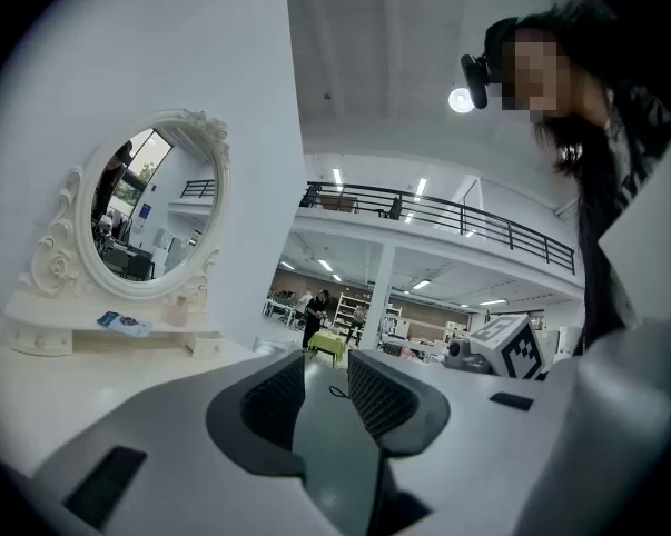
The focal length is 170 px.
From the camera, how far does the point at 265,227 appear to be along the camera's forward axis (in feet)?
3.258

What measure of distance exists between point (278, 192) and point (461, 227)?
370.1 cm

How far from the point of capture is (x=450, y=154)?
3199 millimetres

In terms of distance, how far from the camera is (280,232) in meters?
1.210

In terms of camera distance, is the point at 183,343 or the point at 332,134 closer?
the point at 183,343

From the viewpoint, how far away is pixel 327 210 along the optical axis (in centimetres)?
331.1

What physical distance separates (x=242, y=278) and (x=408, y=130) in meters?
4.759

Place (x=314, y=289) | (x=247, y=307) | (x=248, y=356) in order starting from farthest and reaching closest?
(x=314, y=289) > (x=247, y=307) > (x=248, y=356)

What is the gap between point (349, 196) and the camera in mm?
3666

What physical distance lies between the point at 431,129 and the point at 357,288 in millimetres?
5439

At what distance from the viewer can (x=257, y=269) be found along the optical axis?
3.331 ft

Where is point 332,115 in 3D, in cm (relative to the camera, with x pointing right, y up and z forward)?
(-6.3, 403.5, 349.9)

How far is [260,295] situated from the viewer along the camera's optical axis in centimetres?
111.6

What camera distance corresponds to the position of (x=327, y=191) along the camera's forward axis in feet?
12.042

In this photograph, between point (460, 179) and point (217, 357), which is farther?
point (460, 179)

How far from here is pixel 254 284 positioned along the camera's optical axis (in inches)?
39.72

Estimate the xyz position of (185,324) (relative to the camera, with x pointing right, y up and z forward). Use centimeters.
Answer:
(-53.9, -20.4, 46.3)

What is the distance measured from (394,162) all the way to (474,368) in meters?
5.105

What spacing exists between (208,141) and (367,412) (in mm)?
841

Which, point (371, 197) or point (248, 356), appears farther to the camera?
point (371, 197)

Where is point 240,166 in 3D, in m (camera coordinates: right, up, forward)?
(-0.435, 0.473, 0.641)

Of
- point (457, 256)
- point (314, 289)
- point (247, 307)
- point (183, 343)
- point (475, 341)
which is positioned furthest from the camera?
point (314, 289)

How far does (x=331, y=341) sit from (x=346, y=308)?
2812 mm
